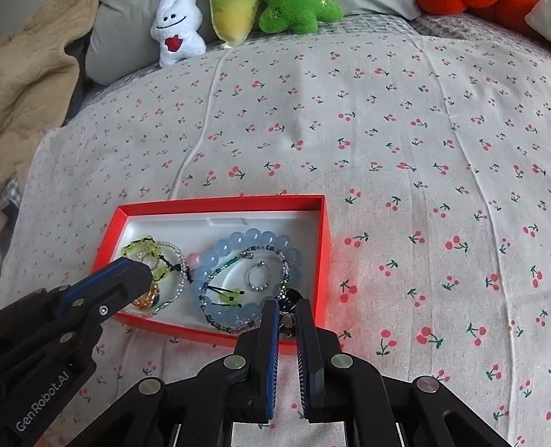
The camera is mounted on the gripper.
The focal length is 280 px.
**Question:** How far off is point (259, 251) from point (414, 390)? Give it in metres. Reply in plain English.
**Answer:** The real-world distance between point (414, 390) and point (259, 251) is approximately 0.14 metres.

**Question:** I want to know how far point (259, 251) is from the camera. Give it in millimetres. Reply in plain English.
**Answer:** Point (259, 251) lies at roughly 182 millimetres from the camera.

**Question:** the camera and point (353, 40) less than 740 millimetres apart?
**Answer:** Yes

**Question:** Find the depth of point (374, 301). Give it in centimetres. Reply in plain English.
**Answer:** Looking through the camera, point (374, 301) is about 17 centimetres away.

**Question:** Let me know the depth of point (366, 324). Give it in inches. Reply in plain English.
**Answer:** From where the picture was taken, point (366, 324) is about 7 inches away.

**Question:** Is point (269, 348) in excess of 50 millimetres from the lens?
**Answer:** Yes

